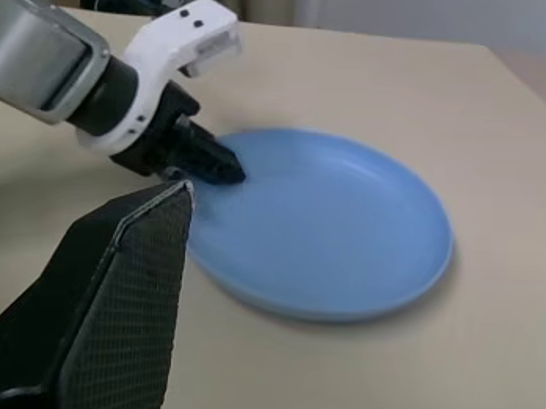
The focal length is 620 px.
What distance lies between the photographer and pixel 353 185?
47.5cm

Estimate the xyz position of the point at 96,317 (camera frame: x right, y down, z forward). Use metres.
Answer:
(-0.018, 0.012, 0.067)

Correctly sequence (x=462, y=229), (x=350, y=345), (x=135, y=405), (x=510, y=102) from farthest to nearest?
(x=510, y=102), (x=462, y=229), (x=350, y=345), (x=135, y=405)

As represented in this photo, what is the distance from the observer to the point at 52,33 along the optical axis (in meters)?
0.336

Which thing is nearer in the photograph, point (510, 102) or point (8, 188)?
point (8, 188)

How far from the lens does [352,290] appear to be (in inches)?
15.12

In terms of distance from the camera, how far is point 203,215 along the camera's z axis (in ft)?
1.365

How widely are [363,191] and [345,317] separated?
0.444 ft

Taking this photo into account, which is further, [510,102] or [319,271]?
[510,102]

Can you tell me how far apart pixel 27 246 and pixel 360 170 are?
242 mm

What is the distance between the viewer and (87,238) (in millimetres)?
76

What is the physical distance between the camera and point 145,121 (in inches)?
15.17

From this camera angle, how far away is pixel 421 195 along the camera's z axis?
459mm

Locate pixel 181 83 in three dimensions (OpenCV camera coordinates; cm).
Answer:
(-8.3, -11.1, 56.7)

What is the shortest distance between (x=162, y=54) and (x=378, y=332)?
0.711ft

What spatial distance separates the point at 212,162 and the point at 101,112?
8.4cm

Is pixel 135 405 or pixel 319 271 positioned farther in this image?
pixel 319 271

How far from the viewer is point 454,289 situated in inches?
16.12

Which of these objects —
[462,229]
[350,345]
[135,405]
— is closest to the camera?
[135,405]

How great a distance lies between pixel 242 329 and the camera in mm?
357

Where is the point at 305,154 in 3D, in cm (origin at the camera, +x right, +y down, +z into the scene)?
(2.6, -4.0, 48.6)

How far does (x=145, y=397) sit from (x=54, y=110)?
0.302 metres

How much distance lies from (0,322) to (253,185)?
0.389m
